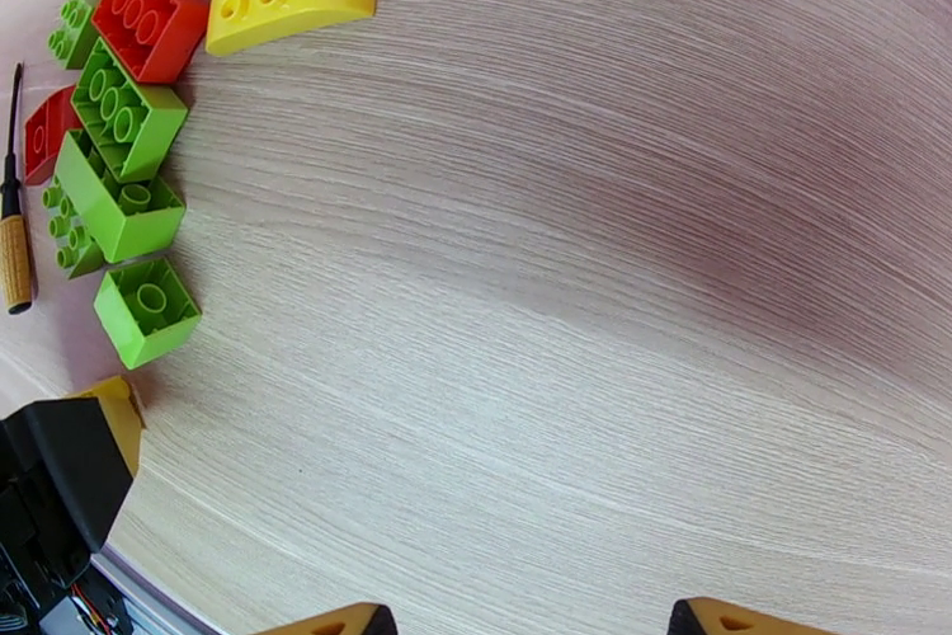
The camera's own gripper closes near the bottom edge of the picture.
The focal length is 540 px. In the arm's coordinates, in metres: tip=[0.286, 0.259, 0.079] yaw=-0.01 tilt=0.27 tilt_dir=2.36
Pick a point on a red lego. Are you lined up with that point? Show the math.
Red lego: at (150, 17)
Going straight down, the gripper lands at: (577, 460)
Offset right in the picture: about -0.144 m
Offset up in the picture: about 0.158 m
Picture right, in the arm's axes = (cos(yaw), sin(yaw)) = (cos(-0.01), sin(-0.01)) = (1.000, -0.010)
Picture up, in the arm's axes = (-sin(yaw), cos(yaw)) = (0.010, 1.000)
Move = offset right * picture right + offset up * picture up = -0.144 * (1.000, -0.010) + 0.158 * (0.010, 1.000) = (-0.142, 0.159) m
New position = tip + move = (0.286, 0.259) + (-0.142, 0.159) = (0.144, 0.418) m
Length of the move = sqrt((-0.142)^2 + 0.159^2) = 0.213 m
Lined up (within 0.02 m)? 0.213 >= 0.02, so no
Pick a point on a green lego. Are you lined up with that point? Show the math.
Green lego: at (146, 311)
Going straight down, the gripper lands at: (577, 460)
Offset right in the picture: about -0.145 m
Offset up in the picture: about 0.049 m
Picture right, in the arm's axes = (cos(yaw), sin(yaw)) = (cos(-0.01), sin(-0.01)) = (1.000, -0.010)
Picture up, in the arm's axes = (-sin(yaw), cos(yaw)) = (0.010, 1.000)
Move = offset right * picture right + offset up * picture up = -0.145 * (1.000, -0.010) + 0.049 * (0.010, 1.000) = (-0.145, 0.050) m
New position = tip + move = (0.286, 0.259) + (-0.145, 0.050) = (0.141, 0.309) m
Length of the move = sqrt((-0.145)^2 + 0.050^2) = 0.153 m
Lined up (within 0.02 m)? 0.153 >= 0.02, so no
